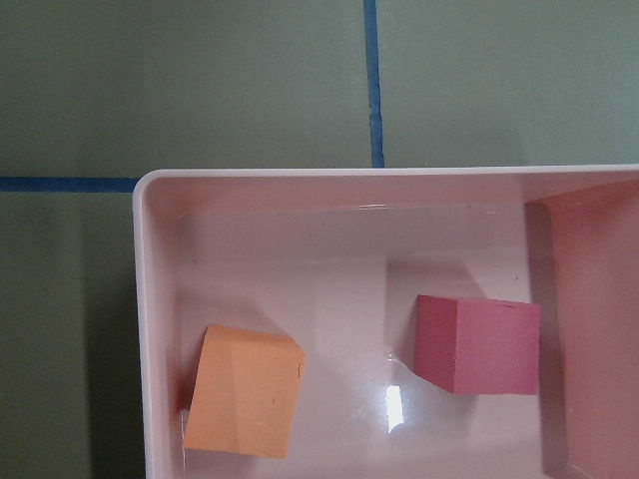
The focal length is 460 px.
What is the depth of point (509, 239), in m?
0.38
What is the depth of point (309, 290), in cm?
34.4
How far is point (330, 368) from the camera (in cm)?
34.4
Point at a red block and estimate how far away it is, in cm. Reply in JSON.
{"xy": [475, 344], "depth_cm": 30.4}
